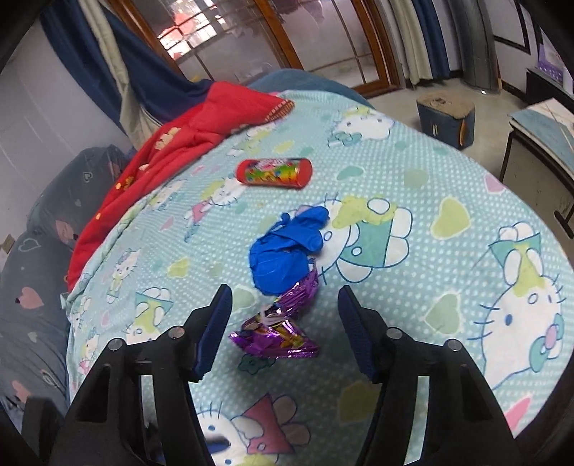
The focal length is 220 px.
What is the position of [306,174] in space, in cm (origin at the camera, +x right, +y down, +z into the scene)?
(2.2, -6.4, 22.4)

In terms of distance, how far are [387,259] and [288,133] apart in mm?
258

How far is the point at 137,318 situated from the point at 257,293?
0.180 meters

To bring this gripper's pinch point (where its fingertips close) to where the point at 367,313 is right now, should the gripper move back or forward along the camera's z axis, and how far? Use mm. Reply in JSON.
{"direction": "back", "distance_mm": 40}

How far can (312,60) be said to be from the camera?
4.288 feet

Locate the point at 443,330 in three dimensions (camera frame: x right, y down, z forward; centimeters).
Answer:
(9.7, 5.9, 10.0)

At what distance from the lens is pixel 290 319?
0.140 m

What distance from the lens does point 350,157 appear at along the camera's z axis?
0.747 ft

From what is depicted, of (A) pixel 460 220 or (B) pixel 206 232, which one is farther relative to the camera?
(B) pixel 206 232

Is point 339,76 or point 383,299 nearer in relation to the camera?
point 383,299

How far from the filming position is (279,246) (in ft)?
0.536

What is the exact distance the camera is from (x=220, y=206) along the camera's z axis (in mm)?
274

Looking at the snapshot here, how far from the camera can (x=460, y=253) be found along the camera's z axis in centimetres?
12.0

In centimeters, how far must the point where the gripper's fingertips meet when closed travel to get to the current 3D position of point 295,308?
1.2

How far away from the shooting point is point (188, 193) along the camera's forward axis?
0.344 metres

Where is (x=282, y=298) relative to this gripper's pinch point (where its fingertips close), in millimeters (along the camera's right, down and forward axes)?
(-3, 3, 3)

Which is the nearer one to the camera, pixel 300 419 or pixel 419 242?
pixel 300 419

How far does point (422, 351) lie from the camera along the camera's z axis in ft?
0.214

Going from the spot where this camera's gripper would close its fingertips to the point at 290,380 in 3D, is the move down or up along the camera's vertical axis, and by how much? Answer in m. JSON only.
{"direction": "down", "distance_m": 0.060}

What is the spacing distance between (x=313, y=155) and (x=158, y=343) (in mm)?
251

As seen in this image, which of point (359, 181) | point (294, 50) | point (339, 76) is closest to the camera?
point (359, 181)

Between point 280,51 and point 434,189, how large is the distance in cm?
166.1

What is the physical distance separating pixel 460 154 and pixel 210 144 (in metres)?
0.432

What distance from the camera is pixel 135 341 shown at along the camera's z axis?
0.652 feet

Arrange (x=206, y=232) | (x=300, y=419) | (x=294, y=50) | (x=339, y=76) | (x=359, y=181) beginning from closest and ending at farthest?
(x=300, y=419), (x=359, y=181), (x=206, y=232), (x=294, y=50), (x=339, y=76)

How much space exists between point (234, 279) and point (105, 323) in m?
0.283

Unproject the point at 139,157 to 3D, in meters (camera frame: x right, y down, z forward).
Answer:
(-0.409, -0.217, 0.489)
